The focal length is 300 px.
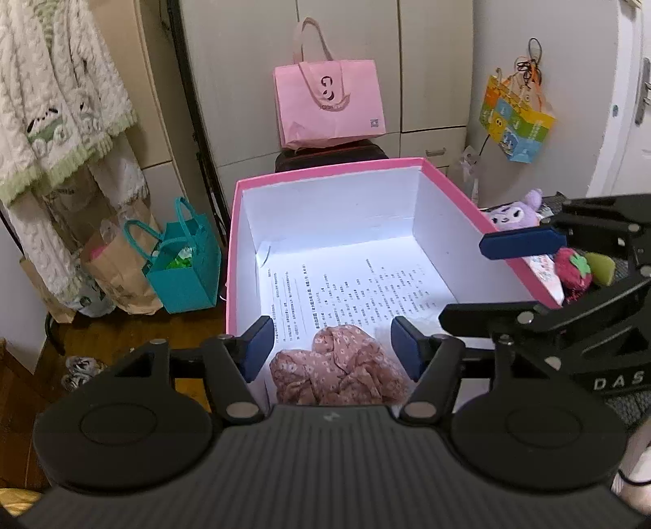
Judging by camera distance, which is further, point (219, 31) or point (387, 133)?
point (387, 133)

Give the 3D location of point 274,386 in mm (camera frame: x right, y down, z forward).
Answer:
(-43, 105, 217)

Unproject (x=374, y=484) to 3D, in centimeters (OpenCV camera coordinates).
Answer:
(0.7, 3.8, 3.8)

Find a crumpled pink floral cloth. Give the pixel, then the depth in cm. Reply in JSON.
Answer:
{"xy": [338, 370], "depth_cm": 21.8}

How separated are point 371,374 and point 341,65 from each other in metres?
0.888

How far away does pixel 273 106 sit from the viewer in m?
0.897

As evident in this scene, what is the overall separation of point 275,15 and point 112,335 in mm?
1373

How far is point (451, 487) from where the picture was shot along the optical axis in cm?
3.6

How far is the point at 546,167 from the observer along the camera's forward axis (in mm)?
784

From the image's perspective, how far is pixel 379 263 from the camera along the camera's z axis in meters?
0.349

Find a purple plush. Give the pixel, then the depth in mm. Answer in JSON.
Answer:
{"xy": [517, 210], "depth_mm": 328}

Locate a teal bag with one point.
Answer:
(183, 265)

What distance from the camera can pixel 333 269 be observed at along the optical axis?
0.344m

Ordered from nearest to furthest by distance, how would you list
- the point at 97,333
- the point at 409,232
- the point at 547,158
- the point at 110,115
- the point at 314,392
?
the point at 314,392 < the point at 409,232 < the point at 110,115 < the point at 547,158 < the point at 97,333

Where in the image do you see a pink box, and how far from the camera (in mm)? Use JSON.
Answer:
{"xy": [326, 173], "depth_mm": 315}

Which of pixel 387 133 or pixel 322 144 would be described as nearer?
pixel 322 144

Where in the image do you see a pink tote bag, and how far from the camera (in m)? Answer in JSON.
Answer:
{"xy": [330, 106], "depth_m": 0.836}

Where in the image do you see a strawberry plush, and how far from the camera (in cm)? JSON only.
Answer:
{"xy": [572, 273], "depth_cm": 27.1}

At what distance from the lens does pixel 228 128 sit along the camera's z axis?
0.901 m

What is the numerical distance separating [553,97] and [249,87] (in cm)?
96.3

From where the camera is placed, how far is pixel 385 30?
81.8 centimetres

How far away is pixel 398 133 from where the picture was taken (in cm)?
109.2

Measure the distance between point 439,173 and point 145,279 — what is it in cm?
94.6
